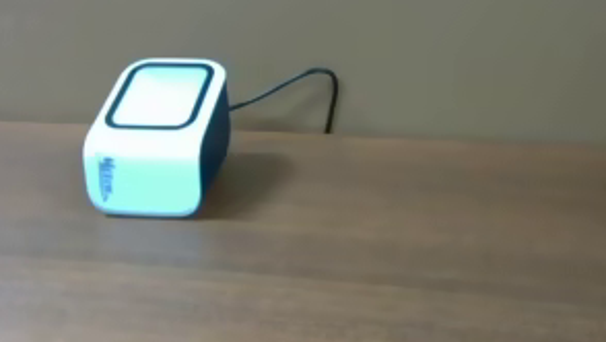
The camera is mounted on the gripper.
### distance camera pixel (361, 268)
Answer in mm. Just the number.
440

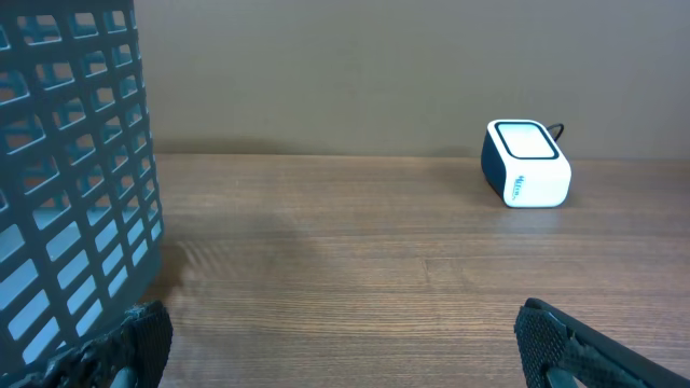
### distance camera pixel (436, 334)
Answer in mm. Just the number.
295

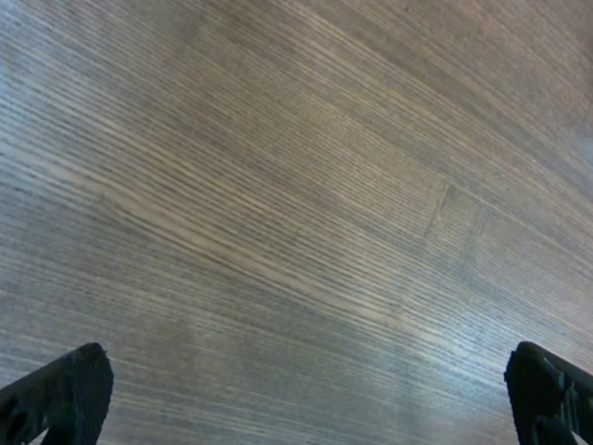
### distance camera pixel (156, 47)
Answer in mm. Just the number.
181

